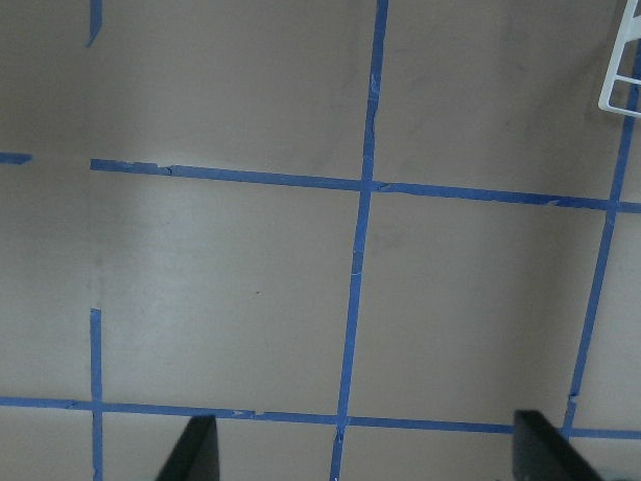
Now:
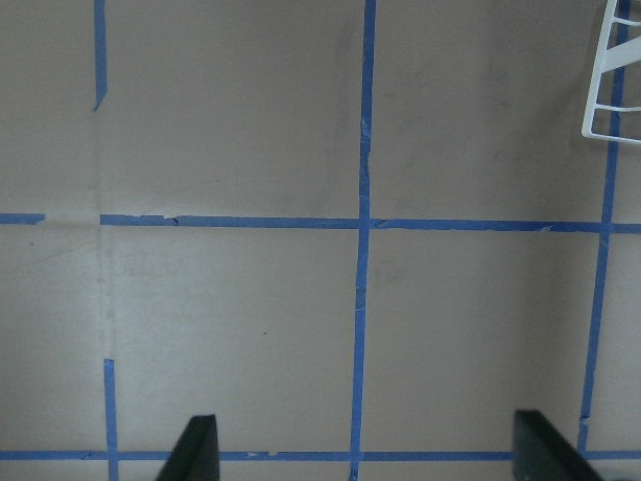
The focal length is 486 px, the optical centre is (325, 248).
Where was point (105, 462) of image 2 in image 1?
[89, 413]
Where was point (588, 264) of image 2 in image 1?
[592, 241]
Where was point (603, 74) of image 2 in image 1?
[627, 44]
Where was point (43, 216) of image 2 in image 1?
[30, 157]
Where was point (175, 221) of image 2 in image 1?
[169, 170]
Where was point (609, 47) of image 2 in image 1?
[636, 15]
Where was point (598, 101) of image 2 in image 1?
[619, 73]
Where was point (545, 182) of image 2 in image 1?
[556, 154]
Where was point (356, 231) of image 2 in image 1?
[357, 193]
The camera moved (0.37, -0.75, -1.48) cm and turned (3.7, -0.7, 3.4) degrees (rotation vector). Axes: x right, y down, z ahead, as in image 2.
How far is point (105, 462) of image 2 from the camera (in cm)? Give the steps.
Same point in image 1: (89, 413)
Lens distortion: small
Without the rotation = (89, 413) rotated by (-3.7, 0.7, -3.4) degrees = (102, 462)
Parallax in x = 102 − 105 = -3 px, too small to triangulate
Depth by eye ≈ 49.2 cm
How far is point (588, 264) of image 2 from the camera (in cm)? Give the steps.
Same point in image 1: (592, 241)
Lens distortion: small
Without the rotation = (592, 241) rotated by (-3.7, 0.7, -3.4) degrees = (600, 256)
Parallax in x = 600 − 588 = 12 px
Pixels from centre = 600 − 325 = 275 px
Depth = (focal length × move right − pixels from centre × move ahead) ÷ parallax = (486 × 0.37 − 275 × (-1.48)) ÷ 12 = (179.82 − (-407)) ÷ 12 = 586.82 ÷ 12 = 48.9 cm
